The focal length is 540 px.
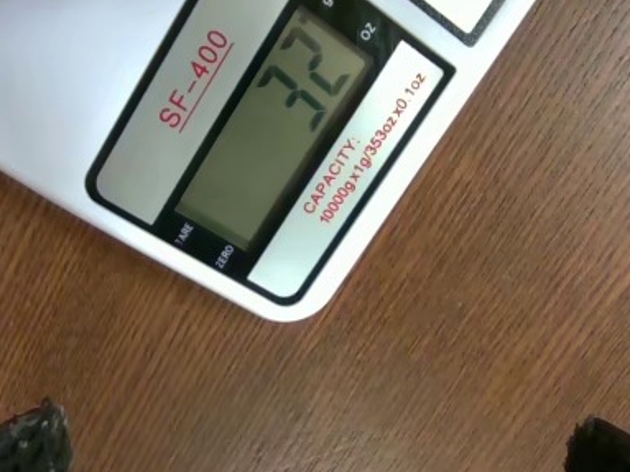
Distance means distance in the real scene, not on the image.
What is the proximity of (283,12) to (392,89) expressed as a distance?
29 millimetres

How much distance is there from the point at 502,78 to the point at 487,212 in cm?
3.5

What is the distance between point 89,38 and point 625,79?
0.422 feet

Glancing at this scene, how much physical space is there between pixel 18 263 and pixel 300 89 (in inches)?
3.52

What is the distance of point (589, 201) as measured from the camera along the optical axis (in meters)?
0.14

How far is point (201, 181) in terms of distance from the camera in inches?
4.74

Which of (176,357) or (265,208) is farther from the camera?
(176,357)

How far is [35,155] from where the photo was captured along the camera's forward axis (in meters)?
0.12

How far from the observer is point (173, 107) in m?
0.12

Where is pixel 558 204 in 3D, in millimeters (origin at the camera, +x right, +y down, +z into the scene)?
(66, -8, 142)

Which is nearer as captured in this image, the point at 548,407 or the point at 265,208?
the point at 265,208

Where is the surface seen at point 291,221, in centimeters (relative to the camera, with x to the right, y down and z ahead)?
(-0.5, -0.3, 12.5)

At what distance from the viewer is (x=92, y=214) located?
0.392 ft

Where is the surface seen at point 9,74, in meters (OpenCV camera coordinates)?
(-0.063, -0.033, 0.112)

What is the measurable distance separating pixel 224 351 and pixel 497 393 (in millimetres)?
80

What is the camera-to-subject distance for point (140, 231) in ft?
0.40

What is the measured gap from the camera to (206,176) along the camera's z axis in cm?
12.0

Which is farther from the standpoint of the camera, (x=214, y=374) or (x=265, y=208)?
(x=214, y=374)

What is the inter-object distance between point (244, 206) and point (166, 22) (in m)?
0.04

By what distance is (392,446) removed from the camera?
0.510 ft

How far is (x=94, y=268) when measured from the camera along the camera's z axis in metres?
0.14
